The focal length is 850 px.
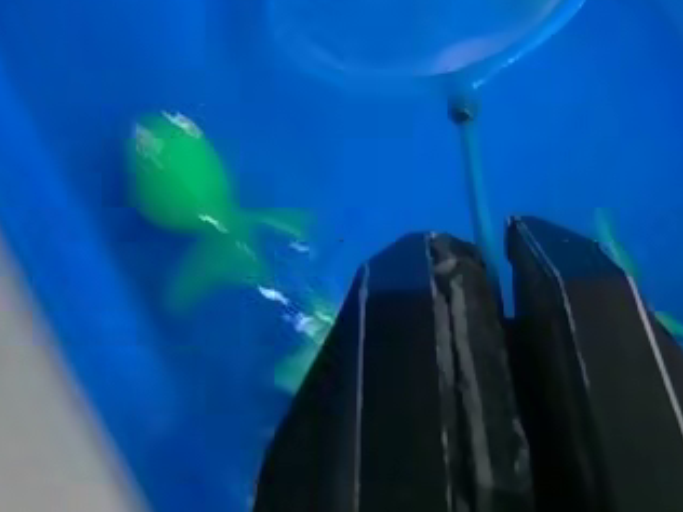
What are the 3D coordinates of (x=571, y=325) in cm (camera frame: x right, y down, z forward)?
(1.8, 0.5, 6.7)

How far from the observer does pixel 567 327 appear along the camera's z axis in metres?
0.07

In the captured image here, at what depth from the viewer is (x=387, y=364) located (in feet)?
0.22

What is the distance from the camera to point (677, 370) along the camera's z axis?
65mm

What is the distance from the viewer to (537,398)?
6.8 centimetres

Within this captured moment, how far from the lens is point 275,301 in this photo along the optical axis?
0.526ft

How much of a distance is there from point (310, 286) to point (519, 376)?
0.09 meters

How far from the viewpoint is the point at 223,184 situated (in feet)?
0.53

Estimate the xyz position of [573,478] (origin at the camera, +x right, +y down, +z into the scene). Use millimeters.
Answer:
(16, 15, 60)

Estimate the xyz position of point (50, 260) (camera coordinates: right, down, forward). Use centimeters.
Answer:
(-3.5, 0.0, 10.6)

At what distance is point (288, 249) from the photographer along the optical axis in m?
0.16

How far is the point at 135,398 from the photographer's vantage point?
105 millimetres

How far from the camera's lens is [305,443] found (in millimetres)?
65

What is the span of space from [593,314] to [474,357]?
0.01m
